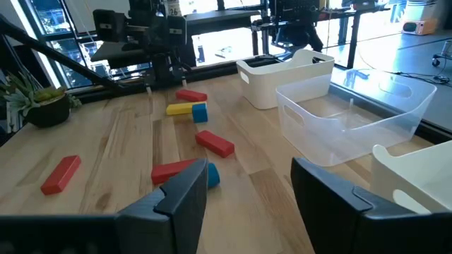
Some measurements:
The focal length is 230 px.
1. If a hand at the photo's centre retreats from the red bar block at (57, 180), does it go left or right?
right
2. In image coordinates where y increases downward, which object has the smaller y value: the red bar block at (57, 180) or the blue block at (198, 108)?
the blue block
3. Which direction, right or left as seen in the image, should the red bar block at (57, 180) be nudged to get it closer to the yellow block at (179, 109)?
right
